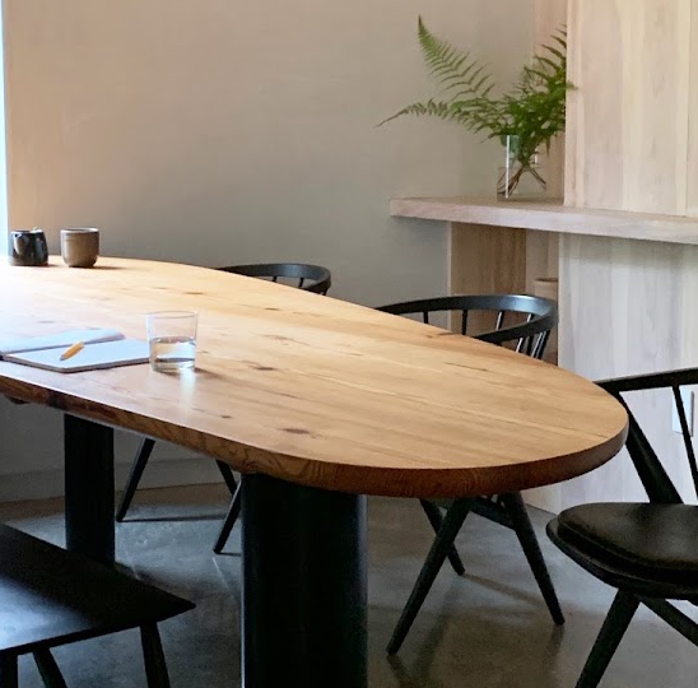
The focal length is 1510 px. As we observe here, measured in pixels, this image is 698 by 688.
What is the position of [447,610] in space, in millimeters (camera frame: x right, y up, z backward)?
(242, -655, -3742)

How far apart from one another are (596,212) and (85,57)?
1.64m

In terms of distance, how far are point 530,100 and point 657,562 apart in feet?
8.22

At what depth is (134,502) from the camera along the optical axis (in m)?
4.73

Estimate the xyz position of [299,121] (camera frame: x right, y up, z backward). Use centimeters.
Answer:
(-16, 73, -493)

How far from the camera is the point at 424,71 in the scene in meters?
5.08

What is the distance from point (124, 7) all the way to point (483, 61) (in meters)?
1.26

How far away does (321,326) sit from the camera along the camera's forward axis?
309cm

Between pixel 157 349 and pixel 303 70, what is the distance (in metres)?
2.47

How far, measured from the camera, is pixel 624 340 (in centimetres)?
426

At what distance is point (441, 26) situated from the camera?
507 centimetres

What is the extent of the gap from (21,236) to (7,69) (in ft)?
2.35

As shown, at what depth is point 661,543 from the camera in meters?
2.59

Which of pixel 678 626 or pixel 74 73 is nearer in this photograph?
pixel 678 626

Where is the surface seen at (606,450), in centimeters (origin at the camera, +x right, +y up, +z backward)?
(36, -15, -212)

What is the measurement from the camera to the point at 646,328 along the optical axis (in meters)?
4.18

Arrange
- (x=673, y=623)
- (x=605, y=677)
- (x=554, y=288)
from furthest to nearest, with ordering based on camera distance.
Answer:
(x=554, y=288), (x=605, y=677), (x=673, y=623)

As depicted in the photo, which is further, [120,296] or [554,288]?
[554,288]

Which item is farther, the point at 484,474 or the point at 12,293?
the point at 12,293

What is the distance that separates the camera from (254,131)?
4.88 metres

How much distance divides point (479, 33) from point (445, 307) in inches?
64.2

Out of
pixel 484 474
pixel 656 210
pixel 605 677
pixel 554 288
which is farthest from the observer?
pixel 554 288

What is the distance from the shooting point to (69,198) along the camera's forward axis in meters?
4.65
